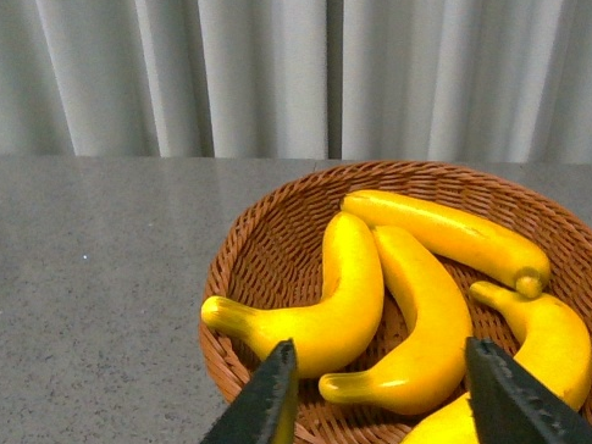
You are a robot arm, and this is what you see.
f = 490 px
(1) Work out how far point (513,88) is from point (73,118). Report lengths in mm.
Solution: 576 millimeters
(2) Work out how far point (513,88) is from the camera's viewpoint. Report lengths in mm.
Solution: 614 millimeters
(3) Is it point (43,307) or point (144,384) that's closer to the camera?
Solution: point (144,384)
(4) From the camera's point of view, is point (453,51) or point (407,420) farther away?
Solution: point (453,51)
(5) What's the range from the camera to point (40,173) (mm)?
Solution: 634 millimeters
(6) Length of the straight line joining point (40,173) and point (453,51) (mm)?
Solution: 534 millimeters
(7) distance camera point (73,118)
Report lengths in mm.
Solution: 666 millimeters
